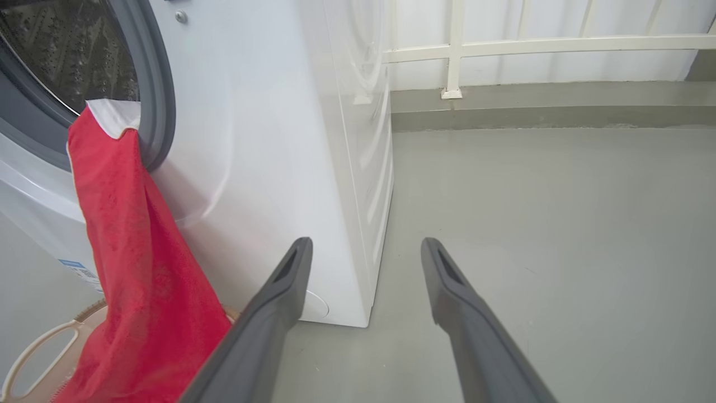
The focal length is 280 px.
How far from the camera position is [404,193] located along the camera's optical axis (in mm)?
728

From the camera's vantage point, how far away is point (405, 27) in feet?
3.128

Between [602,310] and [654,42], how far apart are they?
0.925 m

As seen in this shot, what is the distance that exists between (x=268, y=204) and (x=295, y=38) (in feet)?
0.514

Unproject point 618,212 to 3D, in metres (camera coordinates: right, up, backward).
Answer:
(0.565, 0.022, -0.581)

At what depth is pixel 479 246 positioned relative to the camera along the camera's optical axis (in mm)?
566

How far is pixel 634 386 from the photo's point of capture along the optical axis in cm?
34.9

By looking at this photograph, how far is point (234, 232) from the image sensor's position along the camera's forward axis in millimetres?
330

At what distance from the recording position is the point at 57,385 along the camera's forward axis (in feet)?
1.132

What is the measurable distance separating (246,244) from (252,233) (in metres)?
0.025

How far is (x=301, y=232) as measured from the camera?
0.308 meters

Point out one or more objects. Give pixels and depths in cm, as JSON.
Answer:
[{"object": "clothes", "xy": [129, 251], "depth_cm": 27.4}, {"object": "white railing", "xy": [504, 47], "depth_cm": 89.3}]

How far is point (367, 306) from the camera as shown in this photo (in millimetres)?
421

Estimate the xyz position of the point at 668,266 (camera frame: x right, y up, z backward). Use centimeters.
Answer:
(55.6, -7.8, -46.9)

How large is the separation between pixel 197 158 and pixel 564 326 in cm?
56.0

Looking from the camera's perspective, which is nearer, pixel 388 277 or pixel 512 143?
pixel 388 277

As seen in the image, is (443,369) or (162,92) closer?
(162,92)
